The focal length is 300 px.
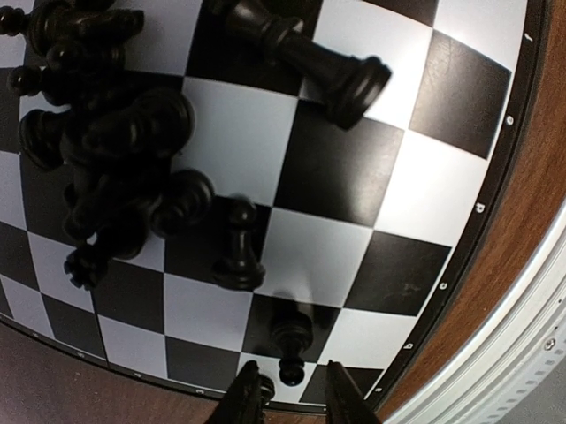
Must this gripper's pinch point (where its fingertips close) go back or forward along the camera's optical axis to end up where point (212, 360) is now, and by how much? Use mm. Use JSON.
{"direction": "forward", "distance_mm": 19}

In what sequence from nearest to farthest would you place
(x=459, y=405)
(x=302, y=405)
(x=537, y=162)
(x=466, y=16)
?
(x=466, y=16)
(x=537, y=162)
(x=302, y=405)
(x=459, y=405)

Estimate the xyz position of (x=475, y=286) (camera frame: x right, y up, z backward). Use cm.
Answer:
(8.7, -3.1, -12.1)

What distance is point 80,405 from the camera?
0.539 ft

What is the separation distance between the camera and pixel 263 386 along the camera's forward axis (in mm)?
112

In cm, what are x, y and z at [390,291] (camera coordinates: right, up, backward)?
(3.5, -2.5, -9.9)

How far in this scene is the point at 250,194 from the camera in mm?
84

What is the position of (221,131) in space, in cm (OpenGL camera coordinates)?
(-1.9, 2.4, -7.7)

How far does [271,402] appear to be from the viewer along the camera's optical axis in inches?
4.92

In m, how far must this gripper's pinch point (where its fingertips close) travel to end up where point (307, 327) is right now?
0.018

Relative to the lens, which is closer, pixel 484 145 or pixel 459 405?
pixel 484 145

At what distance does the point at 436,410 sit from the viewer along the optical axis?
16.2cm

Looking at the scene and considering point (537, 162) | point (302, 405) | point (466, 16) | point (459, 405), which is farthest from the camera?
point (459, 405)

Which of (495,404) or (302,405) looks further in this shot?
(495,404)

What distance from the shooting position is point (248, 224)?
8.2 centimetres

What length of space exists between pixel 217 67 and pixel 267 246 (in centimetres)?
5.4

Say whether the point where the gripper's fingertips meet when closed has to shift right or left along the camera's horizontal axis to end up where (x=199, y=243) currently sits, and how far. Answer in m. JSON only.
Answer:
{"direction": "left", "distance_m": 0.030}

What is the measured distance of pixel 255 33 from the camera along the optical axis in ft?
0.189

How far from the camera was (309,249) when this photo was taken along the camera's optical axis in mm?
91

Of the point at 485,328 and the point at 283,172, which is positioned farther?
the point at 485,328

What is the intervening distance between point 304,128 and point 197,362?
102 mm

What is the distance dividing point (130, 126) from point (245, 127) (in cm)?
3.3

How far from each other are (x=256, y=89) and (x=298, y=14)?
0.93 inches

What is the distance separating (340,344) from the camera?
0.108 meters

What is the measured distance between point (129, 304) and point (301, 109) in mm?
93

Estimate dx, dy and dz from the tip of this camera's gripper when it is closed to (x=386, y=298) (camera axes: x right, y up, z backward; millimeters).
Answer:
(33, 25, -7)

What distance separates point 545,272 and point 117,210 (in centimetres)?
19.1
